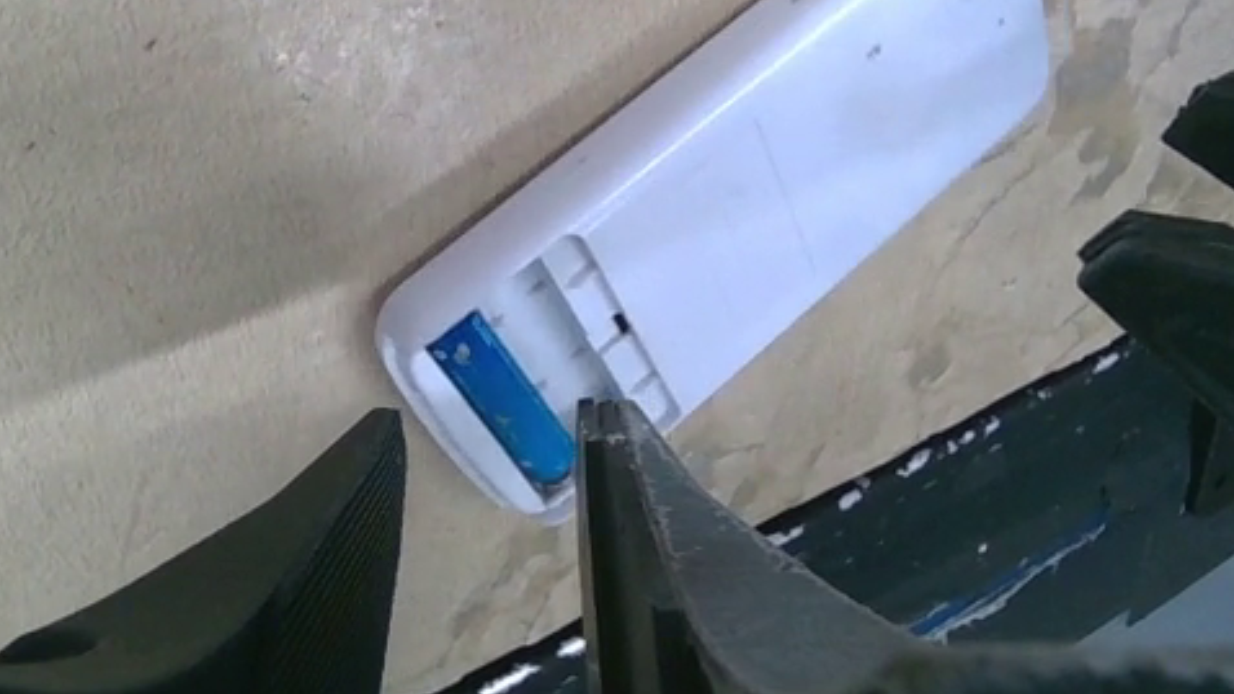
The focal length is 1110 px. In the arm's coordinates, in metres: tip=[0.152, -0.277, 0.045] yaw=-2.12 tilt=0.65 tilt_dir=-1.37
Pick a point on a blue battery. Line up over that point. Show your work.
Blue battery: at (476, 359)
Where the gripper would land: (428, 333)
Offset right in the picture ~ 0.007 m
Offset up in the picture ~ -0.005 m
Picture right, in the arm's axes = (cos(yaw), sin(yaw)) = (cos(-2.12), sin(-2.12)) = (-0.522, -0.853)
Picture up, in the arm's axes = (-sin(yaw), cos(yaw)) = (0.853, -0.522)
Move = offset right * picture right + offset up * picture up = 0.007 * (-0.522, -0.853) + (-0.005) * (0.853, -0.522) = (-0.008, -0.003) m
Target = tip + move = (0.152, -0.277) + (-0.008, -0.003) = (0.144, -0.280) m
Length of the move = sqrt((-0.008)**2 + (-0.003)**2) = 0.009 m
Already lined up (within 0.02 m)? 0.009 < 0.02, so yes
